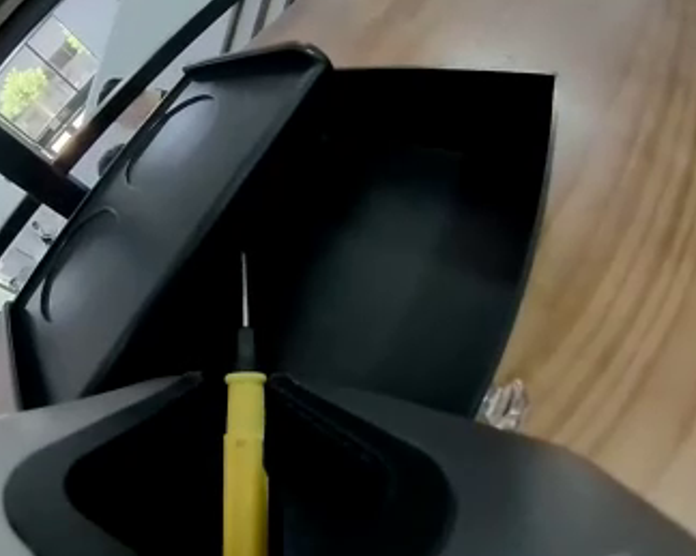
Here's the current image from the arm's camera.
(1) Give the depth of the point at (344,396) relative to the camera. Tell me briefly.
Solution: About 8.9 cm.
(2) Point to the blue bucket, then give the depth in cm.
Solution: I can't spot any blue bucket.
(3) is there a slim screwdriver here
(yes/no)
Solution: yes
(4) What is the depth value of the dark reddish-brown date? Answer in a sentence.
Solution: I don't see any dark reddish-brown date in this image.
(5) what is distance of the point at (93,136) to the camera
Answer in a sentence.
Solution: I'd estimate 34.9 cm.
